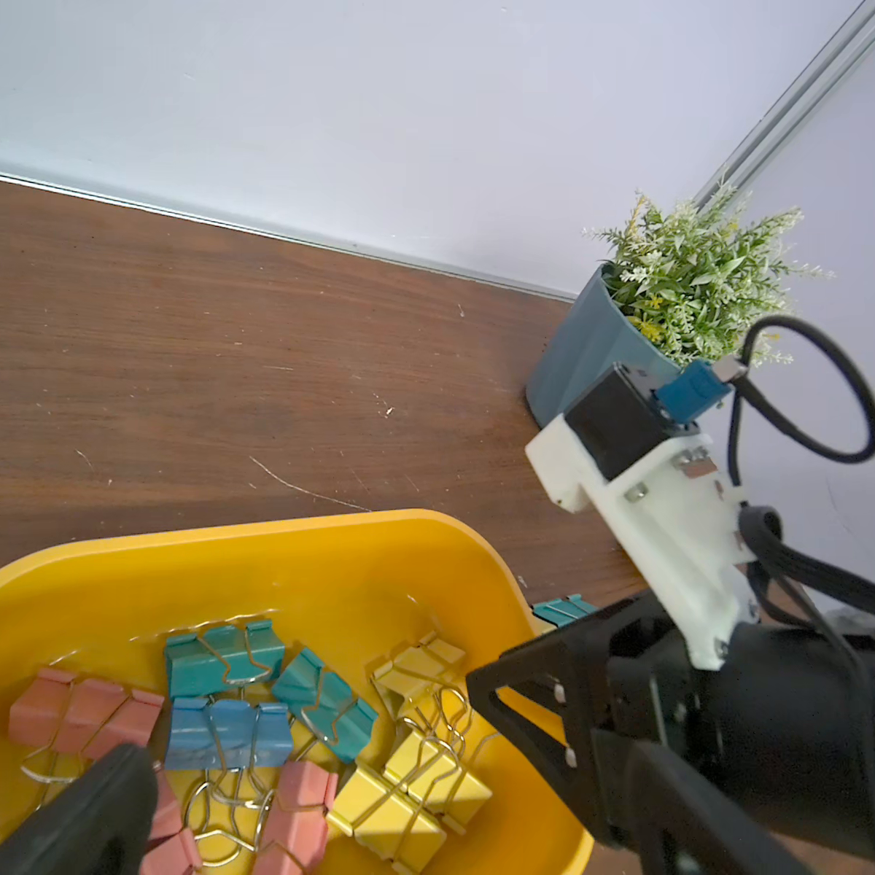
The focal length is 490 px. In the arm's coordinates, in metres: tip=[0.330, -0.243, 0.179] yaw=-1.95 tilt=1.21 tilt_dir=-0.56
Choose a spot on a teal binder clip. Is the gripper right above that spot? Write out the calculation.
Teal binder clip: pixel (219, 658)
Spot straight below the gripper: (221, 844)
Offset right in the image ≈ -0.017 m
Offset up in the image ≈ 0.065 m
Image right, in the arm's axes = (cos(yaw), sin(yaw)) = (cos(-1.95), sin(-1.95)) = (-0.370, -0.929)
Image up, in the arm's axes = (-sin(yaw), cos(yaw)) = (0.929, -0.370)
Move = offset right × image right + offset up × image up = -0.017 × (-0.370, -0.929) + 0.065 × (0.929, -0.370) = (0.067, -0.008) m
Target = tip + move = (0.330, -0.243) + (0.067, -0.008) = (0.397, -0.251) m
Distance to move = √(0.067² + (-0.008)²) = 0.067 m
Lined up (within 0.02 m)? 0.067 ≥ 0.02, so no
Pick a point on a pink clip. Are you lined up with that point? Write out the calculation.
Pink clip: pixel (137, 715)
Spot straight below the gripper: (221, 844)
Offset right in the image ≈ -0.046 m
Offset up in the image ≈ 0.039 m
Image right, in the arm's axes = (cos(yaw), sin(yaw)) = (cos(-1.95), sin(-1.95)) = (-0.370, -0.929)
Image up, in the arm's axes = (-sin(yaw), cos(yaw)) = (0.929, -0.370)
Move = offset right × image right + offset up × image up = -0.046 × (-0.370, -0.929) + 0.039 × (0.929, -0.370) = (0.053, 0.028) m
Target = tip + move = (0.330, -0.243) + (0.053, 0.028) = (0.383, -0.215) m
Distance to move = √(0.053² + 0.028²) = 0.060 m
Lined up (within 0.02 m)? 0.060 ≥ 0.02, so no
